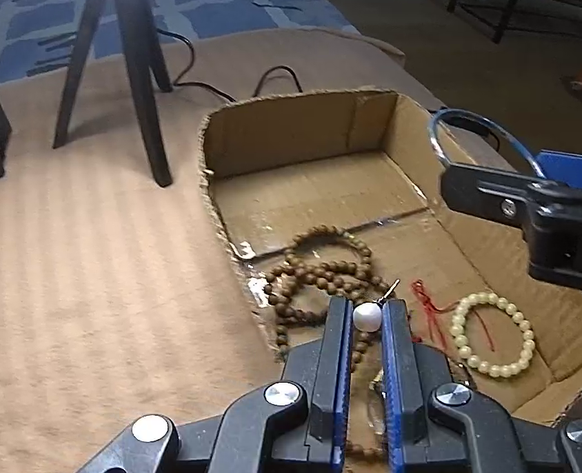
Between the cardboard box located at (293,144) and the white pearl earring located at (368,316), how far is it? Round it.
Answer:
23 cm.
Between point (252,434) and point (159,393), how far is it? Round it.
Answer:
17 cm.
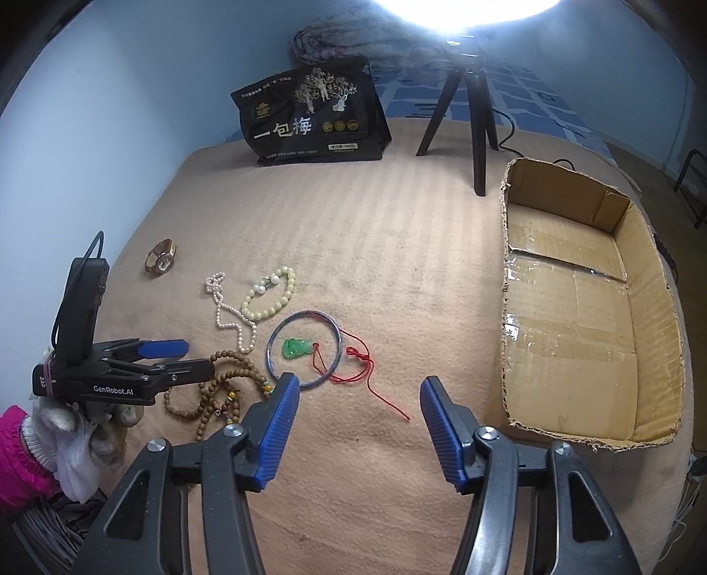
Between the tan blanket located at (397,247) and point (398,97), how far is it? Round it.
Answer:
55 cm.
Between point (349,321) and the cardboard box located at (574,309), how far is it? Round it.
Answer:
21 cm.
